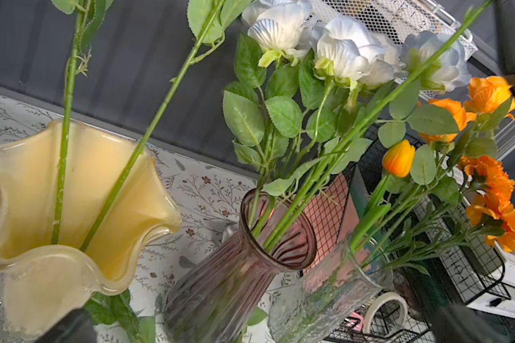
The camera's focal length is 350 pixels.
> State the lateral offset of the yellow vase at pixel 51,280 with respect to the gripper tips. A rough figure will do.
Maybe 15cm to the left.
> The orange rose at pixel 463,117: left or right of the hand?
Right.
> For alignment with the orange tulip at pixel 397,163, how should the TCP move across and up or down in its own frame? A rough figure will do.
You'd move 17cm to the right and 15cm down.
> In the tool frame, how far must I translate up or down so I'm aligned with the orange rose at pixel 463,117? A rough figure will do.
The gripper should go 11cm down.
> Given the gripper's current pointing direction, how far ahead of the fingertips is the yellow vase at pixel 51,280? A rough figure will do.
That'd be 11cm.
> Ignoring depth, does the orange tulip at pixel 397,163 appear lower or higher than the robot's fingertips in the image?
The orange tulip at pixel 397,163 is higher in the image.
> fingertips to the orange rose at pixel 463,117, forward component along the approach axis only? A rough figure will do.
It's 35cm.
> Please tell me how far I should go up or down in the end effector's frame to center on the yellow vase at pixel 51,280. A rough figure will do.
It's 11cm down.
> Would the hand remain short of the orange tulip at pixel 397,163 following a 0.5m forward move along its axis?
No
